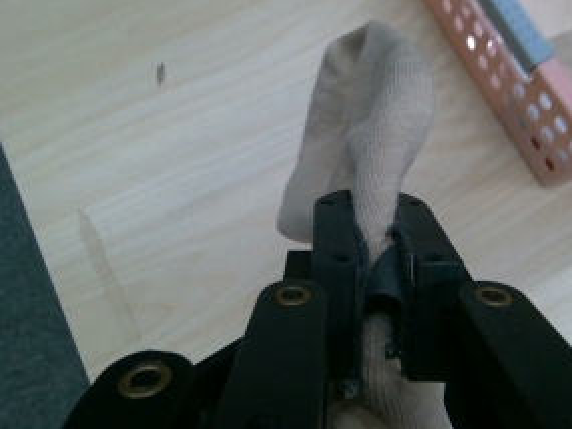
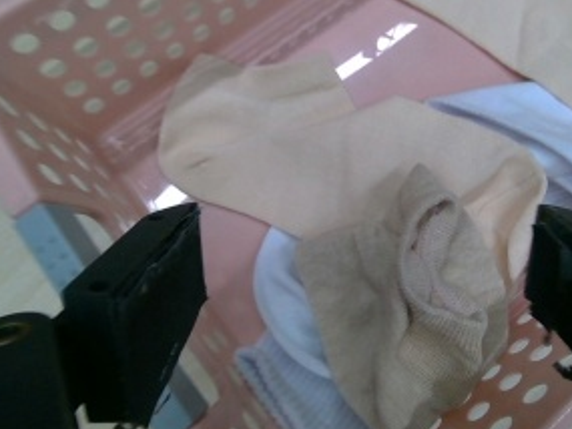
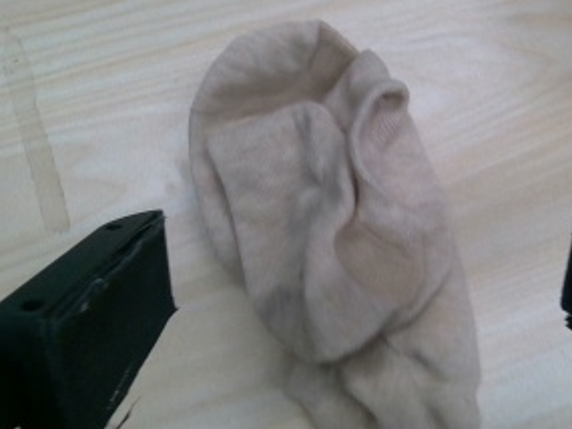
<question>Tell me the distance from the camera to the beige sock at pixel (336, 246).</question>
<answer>About 5.0 inches</answer>
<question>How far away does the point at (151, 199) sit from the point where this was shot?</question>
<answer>About 6.9 inches</answer>
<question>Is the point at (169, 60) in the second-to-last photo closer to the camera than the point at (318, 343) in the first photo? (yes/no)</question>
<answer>No</answer>
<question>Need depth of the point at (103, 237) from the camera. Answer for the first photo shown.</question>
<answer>About 11.1 inches</answer>
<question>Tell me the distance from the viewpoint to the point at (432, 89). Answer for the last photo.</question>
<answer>About 6.9 inches</answer>
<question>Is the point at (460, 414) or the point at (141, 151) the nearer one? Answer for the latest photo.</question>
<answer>The point at (460, 414)</answer>
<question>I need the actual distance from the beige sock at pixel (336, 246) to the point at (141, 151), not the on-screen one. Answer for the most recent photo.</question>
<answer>About 3.7 inches</answer>
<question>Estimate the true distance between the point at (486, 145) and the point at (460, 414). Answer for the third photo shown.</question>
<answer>About 4.0 inches</answer>
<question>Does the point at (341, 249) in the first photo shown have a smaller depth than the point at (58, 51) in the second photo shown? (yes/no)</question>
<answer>Yes</answer>
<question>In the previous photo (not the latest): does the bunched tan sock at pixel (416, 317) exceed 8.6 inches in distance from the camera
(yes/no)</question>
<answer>No</answer>
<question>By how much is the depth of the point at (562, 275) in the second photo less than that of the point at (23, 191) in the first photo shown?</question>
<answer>8.4 inches</answer>
